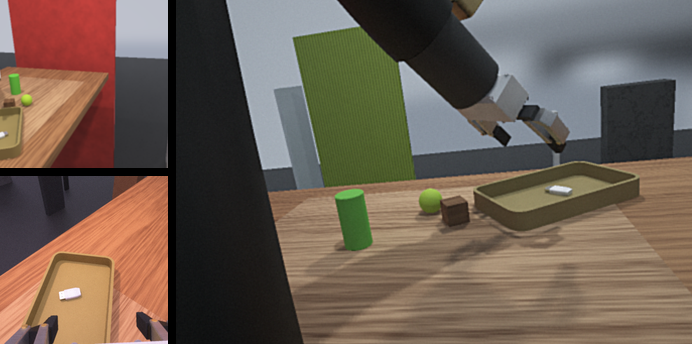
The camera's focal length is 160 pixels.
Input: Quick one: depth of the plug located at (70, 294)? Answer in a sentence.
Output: The plug located at (70, 294) has a depth from the camera of 10.6 inches.
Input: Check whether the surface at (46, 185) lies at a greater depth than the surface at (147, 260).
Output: yes
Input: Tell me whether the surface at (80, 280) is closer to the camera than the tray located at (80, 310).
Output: no
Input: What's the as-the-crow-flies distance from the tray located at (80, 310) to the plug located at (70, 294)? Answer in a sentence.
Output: The tray located at (80, 310) and the plug located at (70, 294) sit about 1.3 inches from each other.
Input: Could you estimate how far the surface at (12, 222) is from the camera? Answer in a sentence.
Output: The distance between the lens and the surface at (12, 222) is 82.4 inches.
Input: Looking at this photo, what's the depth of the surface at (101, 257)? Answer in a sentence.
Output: The photo places the surface at (101, 257) at a depth of 12.1 inches.
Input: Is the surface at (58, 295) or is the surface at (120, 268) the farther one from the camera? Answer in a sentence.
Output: Between the surface at (58, 295) and the surface at (120, 268), the greater distance from the camera belongs to the surface at (120, 268).
